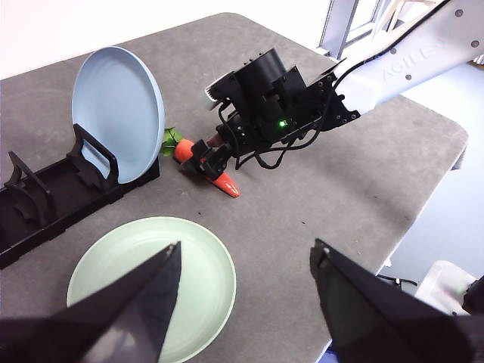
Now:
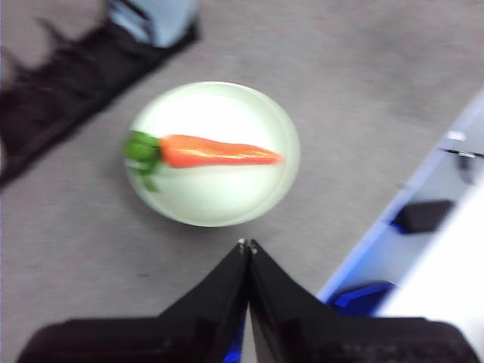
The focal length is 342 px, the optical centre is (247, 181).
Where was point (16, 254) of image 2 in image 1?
out of view
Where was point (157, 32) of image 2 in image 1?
[118, 172]
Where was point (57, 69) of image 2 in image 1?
[12, 196]
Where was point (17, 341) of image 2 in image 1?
out of view
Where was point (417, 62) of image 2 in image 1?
[342, 208]
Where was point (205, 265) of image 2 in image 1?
out of view
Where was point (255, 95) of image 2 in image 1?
[202, 231]
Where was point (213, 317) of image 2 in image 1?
on the gripper
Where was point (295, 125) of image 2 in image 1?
[238, 259]
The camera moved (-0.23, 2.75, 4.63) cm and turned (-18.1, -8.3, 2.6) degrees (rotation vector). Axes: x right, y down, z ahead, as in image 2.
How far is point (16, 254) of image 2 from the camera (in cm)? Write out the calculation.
Same point in image 1: out of view, so can't triangulate
Depth by eye ≈ 39.2 cm
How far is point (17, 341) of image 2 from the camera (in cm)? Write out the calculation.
Same point in image 1: out of view, so can't triangulate
Depth by eye ≈ 35.4 cm
